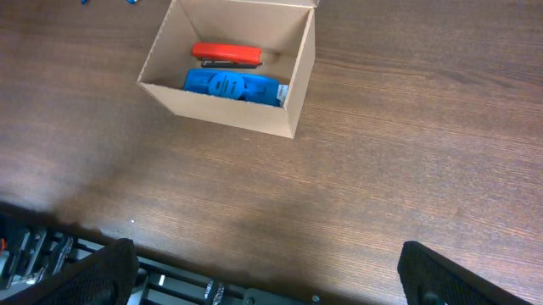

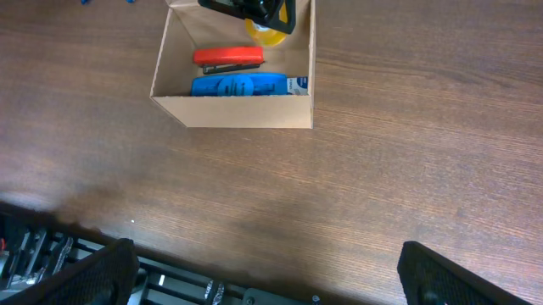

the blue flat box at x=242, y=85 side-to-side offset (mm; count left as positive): 41
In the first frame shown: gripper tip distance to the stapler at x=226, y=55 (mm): 360
